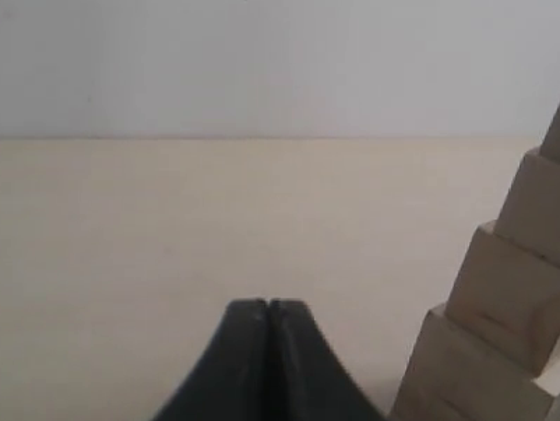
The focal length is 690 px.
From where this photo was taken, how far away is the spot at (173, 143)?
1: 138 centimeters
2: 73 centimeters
2: 73 centimeters
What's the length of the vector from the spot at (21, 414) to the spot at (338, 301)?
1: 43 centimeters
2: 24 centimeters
2: 24 centimeters
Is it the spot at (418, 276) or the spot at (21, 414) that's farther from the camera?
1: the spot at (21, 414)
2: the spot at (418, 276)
2: the spot at (418, 276)
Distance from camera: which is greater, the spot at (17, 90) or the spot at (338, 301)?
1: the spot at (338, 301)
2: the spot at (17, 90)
2: the spot at (17, 90)
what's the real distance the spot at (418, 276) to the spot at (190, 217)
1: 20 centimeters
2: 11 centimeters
1: 20 centimeters
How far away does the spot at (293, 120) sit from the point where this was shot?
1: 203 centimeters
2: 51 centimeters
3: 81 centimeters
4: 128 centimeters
3: 81 centimeters
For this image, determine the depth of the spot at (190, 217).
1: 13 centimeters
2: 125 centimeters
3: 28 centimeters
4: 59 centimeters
4: 59 centimeters
